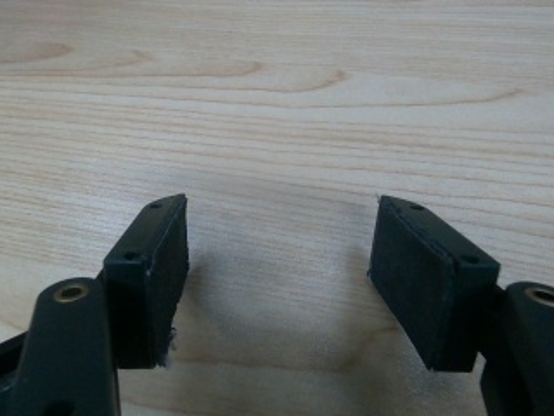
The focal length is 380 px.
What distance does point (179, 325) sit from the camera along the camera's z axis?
10.0 cm

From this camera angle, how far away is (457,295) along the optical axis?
0.069 metres

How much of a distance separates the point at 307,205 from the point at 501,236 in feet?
0.191

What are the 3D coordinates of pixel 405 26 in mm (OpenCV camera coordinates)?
(56, -79, 168)

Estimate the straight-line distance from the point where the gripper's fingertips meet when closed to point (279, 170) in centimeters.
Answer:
2.4

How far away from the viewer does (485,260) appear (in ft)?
0.224

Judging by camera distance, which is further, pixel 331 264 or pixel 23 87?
pixel 23 87

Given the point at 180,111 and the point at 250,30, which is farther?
the point at 250,30

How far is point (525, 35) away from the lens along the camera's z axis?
16.7 centimetres

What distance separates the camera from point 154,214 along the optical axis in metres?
0.082

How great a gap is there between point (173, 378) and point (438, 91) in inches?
5.35

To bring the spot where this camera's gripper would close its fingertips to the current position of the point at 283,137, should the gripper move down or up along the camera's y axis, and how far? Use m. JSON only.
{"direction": "up", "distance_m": 0.031}

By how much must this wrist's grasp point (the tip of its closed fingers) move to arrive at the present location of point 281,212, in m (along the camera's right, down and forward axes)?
(0.002, -0.005, 0.007)

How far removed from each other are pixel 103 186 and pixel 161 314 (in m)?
0.067

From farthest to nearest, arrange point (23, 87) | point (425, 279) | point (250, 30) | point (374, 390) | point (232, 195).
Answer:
1. point (250, 30)
2. point (23, 87)
3. point (232, 195)
4. point (374, 390)
5. point (425, 279)

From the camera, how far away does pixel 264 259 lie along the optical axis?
11.1 centimetres

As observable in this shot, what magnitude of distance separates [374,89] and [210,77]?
6.4 cm

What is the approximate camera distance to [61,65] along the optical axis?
149mm

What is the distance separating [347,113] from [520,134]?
60mm

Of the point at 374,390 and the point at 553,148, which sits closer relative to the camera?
the point at 374,390

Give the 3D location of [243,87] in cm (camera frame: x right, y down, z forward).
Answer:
(-1.3, -4.7, 14.6)

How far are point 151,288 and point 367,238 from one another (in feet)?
0.233

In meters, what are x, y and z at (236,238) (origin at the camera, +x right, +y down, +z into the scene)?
(-0.013, 0.009, 0.114)

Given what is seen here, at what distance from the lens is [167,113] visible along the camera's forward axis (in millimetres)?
138

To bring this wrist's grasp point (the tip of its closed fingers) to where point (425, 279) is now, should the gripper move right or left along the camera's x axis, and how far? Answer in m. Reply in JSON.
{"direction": "right", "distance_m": 0.030}

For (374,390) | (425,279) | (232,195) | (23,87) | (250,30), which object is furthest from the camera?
(250,30)

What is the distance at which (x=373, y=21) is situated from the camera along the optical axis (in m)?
0.169
